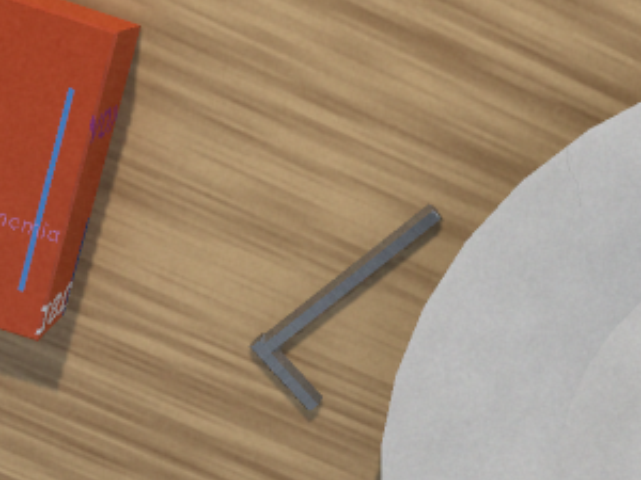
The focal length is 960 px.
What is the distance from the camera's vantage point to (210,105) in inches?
9.82

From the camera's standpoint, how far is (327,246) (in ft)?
0.846

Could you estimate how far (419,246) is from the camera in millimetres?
256

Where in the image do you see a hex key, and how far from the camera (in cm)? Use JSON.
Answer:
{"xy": [330, 299], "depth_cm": 25.6}

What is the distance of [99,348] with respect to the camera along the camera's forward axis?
0.894ft

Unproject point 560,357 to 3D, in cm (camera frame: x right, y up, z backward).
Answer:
(6.4, -3.1, -25.4)

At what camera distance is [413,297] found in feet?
0.853

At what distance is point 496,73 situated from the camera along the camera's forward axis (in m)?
0.240

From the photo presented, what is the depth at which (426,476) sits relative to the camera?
25.9cm

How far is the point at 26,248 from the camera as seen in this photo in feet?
0.796

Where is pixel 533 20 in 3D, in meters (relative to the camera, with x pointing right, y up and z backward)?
(0.054, 0.055, -0.236)
